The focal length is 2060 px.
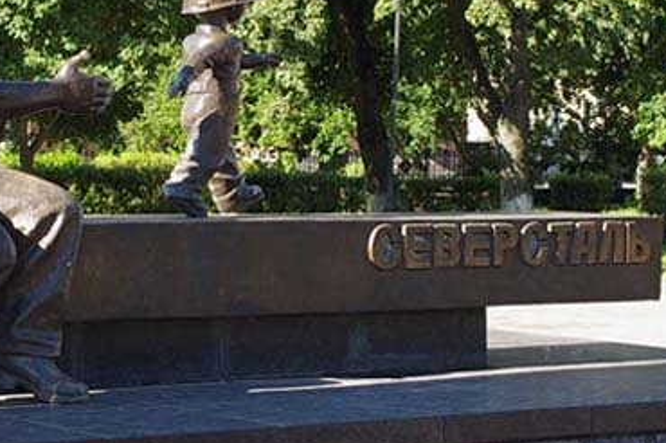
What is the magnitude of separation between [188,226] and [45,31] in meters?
15.7

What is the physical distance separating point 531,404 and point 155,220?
202cm

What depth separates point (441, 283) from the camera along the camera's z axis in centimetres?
1109

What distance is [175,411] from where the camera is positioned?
9075mm

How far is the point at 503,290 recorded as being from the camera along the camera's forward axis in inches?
444

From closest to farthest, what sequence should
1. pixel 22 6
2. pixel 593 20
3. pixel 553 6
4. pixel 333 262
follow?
pixel 333 262 → pixel 22 6 → pixel 553 6 → pixel 593 20

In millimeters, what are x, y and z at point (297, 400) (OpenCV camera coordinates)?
(-164, 831, 9610)

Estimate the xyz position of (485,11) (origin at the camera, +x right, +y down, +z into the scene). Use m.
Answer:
(2.09, -2.89, 28.61)

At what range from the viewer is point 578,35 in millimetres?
33395

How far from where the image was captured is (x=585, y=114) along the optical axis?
4345cm

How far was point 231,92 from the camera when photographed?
11.2 m

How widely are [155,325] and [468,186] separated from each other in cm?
2493

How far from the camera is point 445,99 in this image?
40.8 m

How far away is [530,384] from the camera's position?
34.4 ft

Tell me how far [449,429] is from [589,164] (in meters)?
35.0

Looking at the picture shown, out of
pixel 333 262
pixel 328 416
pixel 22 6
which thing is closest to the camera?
pixel 328 416

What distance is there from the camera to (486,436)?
9.22 meters

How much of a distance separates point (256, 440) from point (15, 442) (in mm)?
1070

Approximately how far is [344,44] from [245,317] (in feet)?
77.4

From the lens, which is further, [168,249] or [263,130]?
[263,130]

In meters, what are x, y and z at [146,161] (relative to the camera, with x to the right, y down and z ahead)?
(-2.88, -0.93, 31.85)

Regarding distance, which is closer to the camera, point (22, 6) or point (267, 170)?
point (22, 6)

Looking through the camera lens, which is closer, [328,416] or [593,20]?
[328,416]
